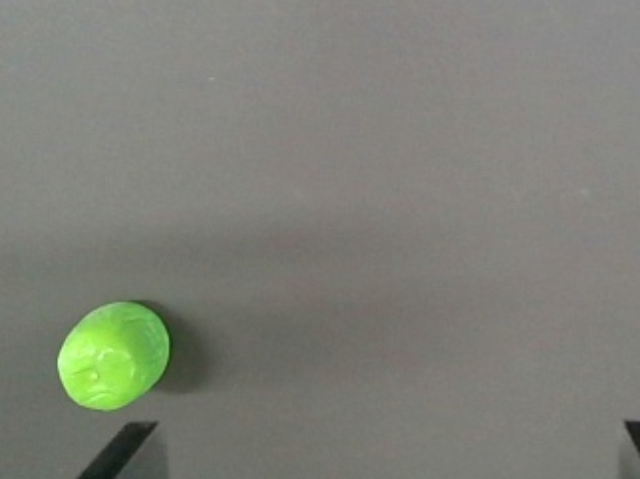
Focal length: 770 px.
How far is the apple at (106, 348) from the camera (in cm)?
57.4
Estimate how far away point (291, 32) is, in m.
0.566
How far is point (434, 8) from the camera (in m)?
0.559
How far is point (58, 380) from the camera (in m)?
0.636
